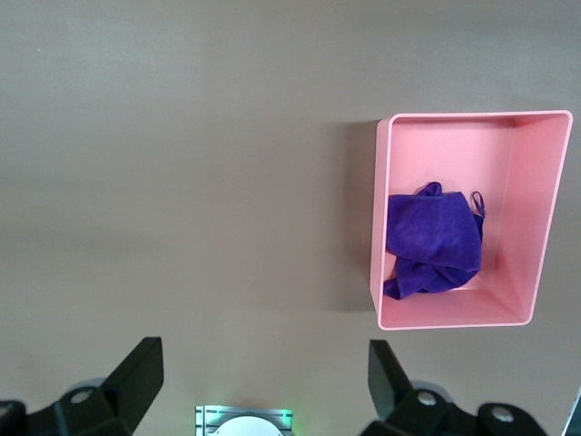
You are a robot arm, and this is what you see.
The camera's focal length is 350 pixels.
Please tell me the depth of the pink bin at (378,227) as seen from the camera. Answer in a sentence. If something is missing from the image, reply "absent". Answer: The image puts the pink bin at (378,227) at a depth of 0.550 m.
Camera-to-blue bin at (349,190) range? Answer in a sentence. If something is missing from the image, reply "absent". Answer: absent
